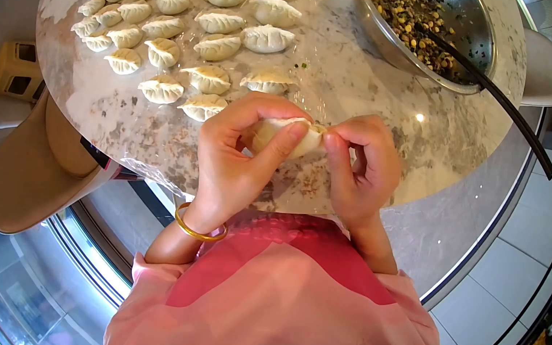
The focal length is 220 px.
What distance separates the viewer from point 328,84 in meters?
0.258

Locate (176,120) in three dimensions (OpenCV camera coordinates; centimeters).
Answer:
(-12.7, -6.6, 26.1)

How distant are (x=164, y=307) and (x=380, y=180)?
0.233m

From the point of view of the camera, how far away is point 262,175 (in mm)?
171

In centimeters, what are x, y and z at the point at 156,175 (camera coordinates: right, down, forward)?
(-16.3, 0.6, 27.3)

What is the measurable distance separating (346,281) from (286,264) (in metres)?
0.069

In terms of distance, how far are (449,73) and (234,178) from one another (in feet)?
1.062

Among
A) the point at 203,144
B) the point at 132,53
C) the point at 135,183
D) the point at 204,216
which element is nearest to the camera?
the point at 203,144

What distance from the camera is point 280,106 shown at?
16.3cm

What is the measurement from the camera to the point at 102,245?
0.935 metres

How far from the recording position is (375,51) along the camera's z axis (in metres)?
0.248

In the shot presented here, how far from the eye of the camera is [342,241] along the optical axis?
27.6cm

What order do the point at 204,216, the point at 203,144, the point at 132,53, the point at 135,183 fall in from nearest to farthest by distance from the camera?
1. the point at 203,144
2. the point at 204,216
3. the point at 132,53
4. the point at 135,183

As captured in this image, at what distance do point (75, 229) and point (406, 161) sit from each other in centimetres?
160.9

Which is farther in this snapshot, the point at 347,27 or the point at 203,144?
the point at 347,27

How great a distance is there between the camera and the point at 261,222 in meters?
0.310

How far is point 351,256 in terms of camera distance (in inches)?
9.88

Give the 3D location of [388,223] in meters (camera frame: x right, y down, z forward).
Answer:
(0.619, 0.287, 1.102)

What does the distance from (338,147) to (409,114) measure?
0.176 metres

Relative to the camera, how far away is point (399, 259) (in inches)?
45.68

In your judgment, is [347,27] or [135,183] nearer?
[347,27]

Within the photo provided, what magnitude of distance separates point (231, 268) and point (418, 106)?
324mm
